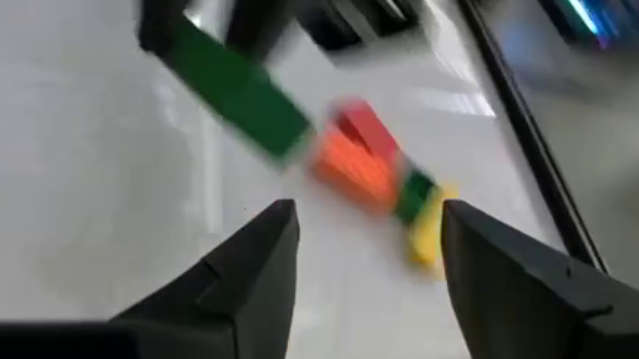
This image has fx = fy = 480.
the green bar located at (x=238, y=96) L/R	left
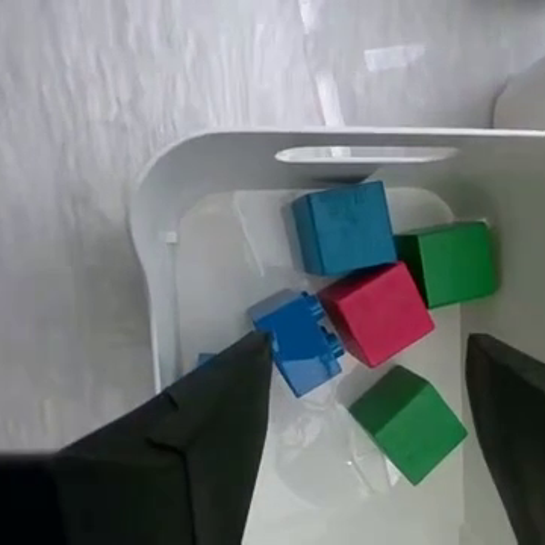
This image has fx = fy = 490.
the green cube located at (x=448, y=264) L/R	right
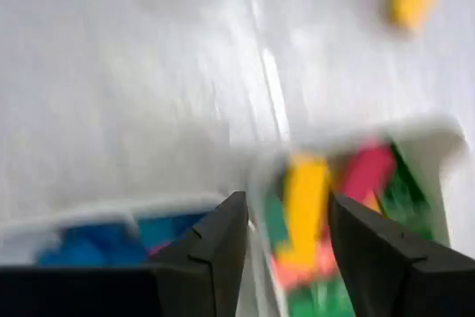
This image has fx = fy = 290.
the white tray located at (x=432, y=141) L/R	right
